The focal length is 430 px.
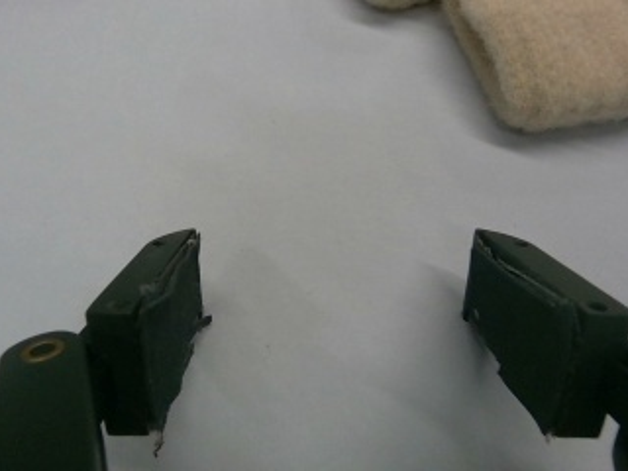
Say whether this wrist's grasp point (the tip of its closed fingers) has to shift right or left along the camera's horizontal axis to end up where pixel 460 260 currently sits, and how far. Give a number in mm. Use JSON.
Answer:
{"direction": "right", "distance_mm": 34}

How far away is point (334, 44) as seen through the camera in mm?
157

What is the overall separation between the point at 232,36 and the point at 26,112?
0.076m

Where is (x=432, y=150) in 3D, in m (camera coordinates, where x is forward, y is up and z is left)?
(0.133, 0.026, -0.037)

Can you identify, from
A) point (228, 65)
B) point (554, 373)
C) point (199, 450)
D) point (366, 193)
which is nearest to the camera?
point (554, 373)

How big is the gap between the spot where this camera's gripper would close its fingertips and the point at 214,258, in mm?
31

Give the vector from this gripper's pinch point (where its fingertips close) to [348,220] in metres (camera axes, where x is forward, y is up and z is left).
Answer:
(0.007, 0.011, -0.005)

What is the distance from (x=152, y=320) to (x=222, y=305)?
4.2 cm

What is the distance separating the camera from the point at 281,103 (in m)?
0.142

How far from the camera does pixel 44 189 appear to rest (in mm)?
122

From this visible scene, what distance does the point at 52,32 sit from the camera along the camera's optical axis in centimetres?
15.7

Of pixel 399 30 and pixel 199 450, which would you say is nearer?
pixel 199 450

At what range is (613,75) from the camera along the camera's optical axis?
0.406ft

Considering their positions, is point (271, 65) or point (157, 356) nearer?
point (157, 356)

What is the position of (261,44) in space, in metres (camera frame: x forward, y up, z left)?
(0.156, 0.071, 0.019)

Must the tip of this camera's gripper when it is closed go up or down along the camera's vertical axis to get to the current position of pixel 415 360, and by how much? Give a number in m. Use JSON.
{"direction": "down", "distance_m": 0.023}

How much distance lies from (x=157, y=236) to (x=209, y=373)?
0.041 metres

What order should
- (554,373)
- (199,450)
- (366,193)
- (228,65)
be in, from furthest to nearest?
(228,65) → (366,193) → (199,450) → (554,373)

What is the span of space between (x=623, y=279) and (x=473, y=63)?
8.1 cm

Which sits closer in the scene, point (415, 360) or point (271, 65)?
point (415, 360)

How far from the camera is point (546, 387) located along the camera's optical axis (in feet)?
0.226

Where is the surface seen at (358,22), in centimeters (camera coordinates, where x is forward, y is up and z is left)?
(16.4, 8.2, -1.7)

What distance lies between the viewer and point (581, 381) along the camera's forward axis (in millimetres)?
65

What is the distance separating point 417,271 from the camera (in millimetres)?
113

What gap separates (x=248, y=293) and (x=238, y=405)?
27 mm

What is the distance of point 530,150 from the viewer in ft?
0.443

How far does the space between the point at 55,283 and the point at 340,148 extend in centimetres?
8.9
